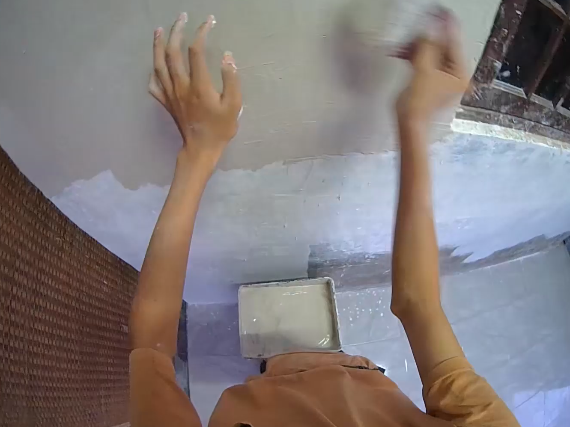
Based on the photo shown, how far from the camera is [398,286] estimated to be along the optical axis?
1.022 ft

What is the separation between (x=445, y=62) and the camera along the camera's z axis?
0.656 ft

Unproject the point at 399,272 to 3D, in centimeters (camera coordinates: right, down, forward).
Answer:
(14.7, 7.6, 31.2)

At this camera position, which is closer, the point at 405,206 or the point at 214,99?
the point at 214,99

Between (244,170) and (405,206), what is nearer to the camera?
(405,206)

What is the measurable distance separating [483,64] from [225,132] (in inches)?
17.00

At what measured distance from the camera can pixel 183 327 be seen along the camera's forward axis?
135.3 centimetres

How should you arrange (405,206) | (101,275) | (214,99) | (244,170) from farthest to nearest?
1. (101,275)
2. (244,170)
3. (405,206)
4. (214,99)

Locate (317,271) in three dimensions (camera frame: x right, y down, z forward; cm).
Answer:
(13.8, 24.6, 108.6)

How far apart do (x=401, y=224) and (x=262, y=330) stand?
2.516 feet

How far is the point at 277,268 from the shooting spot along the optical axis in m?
0.963

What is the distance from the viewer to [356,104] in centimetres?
35.3

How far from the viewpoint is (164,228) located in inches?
10.45

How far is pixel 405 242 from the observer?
298 mm

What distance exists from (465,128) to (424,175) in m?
0.258

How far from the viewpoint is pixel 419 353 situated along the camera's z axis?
0.838 ft

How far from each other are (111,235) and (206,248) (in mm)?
309

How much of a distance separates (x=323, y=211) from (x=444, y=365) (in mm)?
465

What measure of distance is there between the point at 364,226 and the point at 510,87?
53.1cm

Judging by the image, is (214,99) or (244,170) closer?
(214,99)

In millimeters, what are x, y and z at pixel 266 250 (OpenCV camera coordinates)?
(-59, 116, 817)

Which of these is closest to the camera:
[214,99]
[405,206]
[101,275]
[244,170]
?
[214,99]

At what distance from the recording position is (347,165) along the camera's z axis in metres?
0.481
